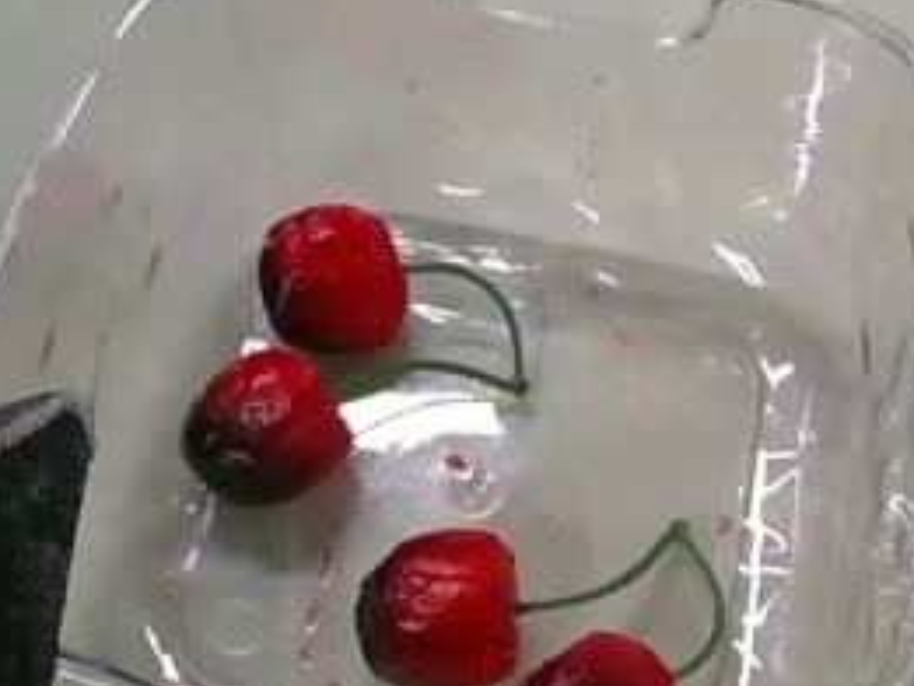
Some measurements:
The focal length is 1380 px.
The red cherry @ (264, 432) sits 25.8 cm from the camera.
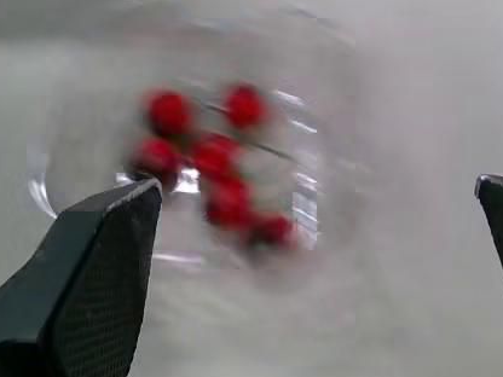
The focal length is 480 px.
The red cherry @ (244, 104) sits 31.0 cm from the camera.
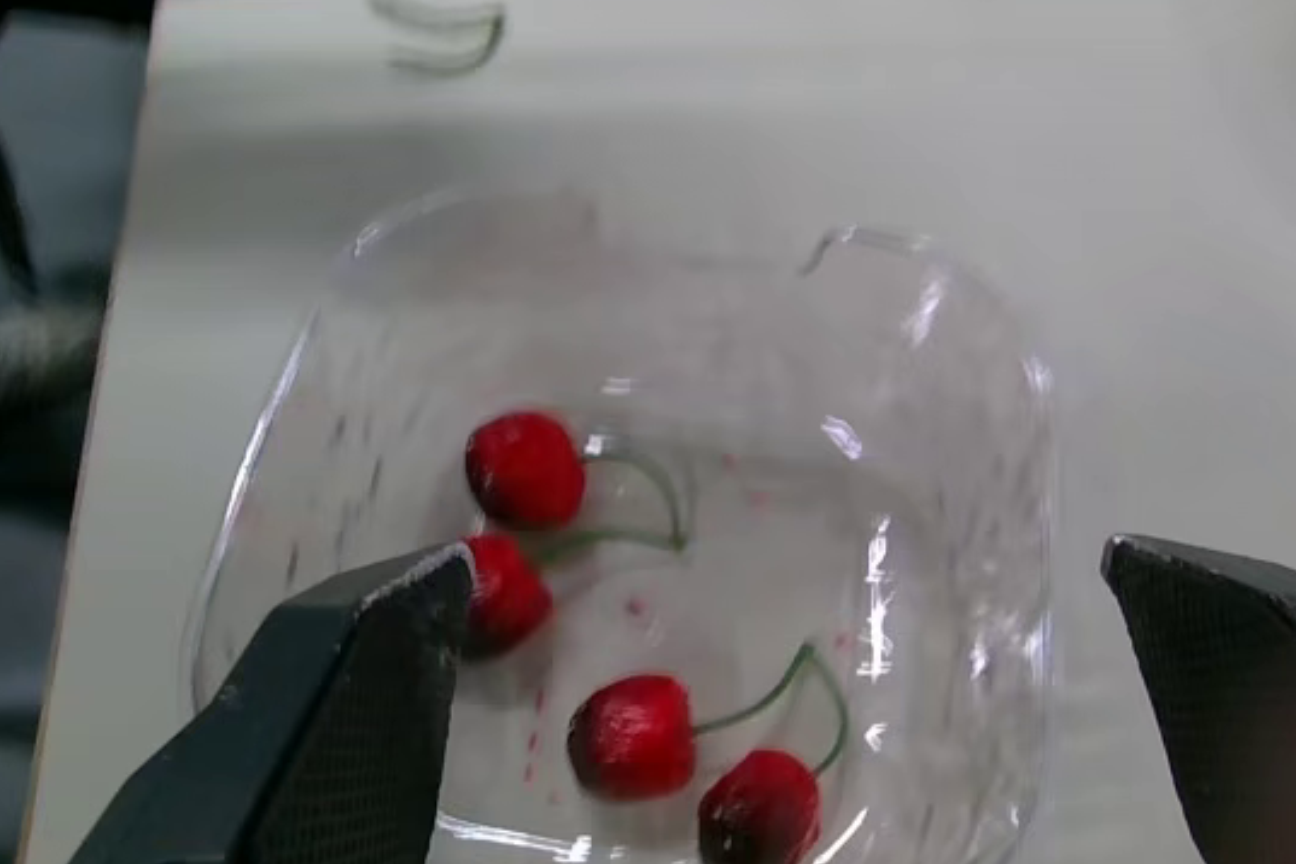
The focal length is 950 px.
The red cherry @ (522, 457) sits 23.9 cm from the camera.
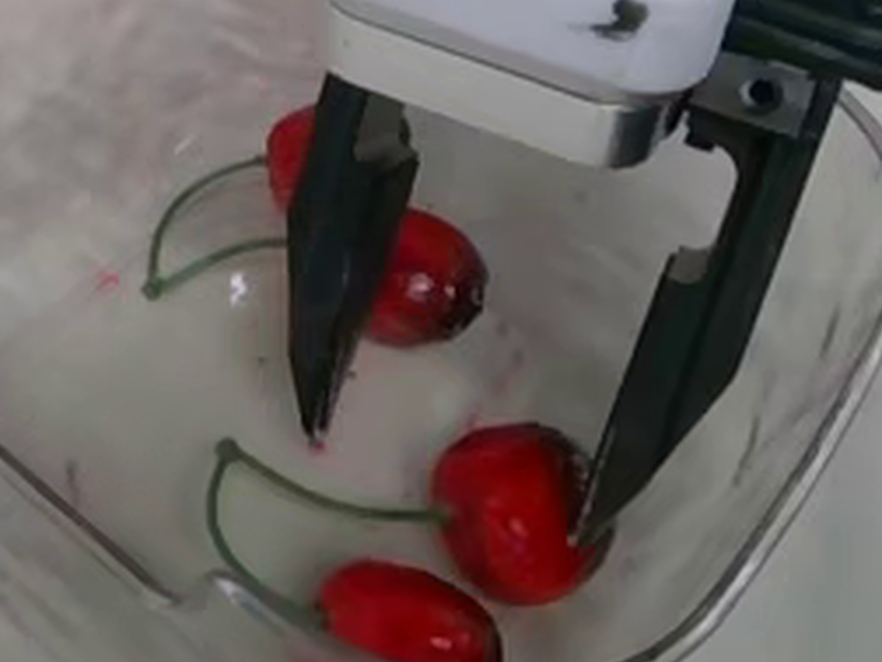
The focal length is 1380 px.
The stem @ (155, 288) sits 27.5 cm from the camera.
